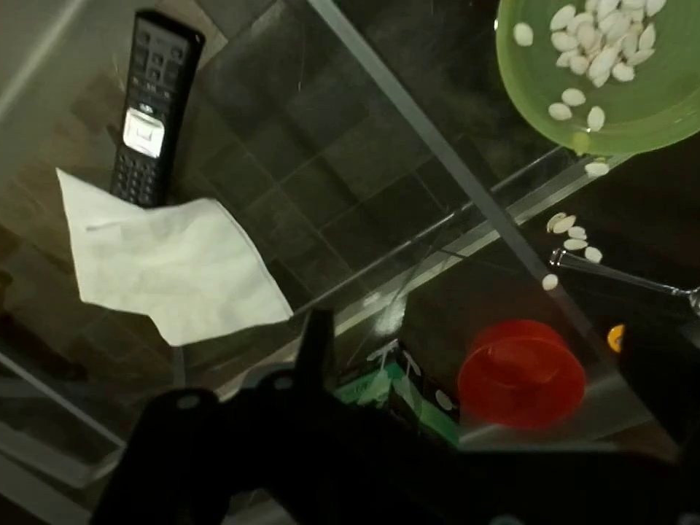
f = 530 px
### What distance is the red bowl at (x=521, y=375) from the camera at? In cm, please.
55.4

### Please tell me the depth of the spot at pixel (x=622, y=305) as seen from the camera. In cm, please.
50.4

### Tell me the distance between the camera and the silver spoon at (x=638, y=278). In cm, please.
48.1

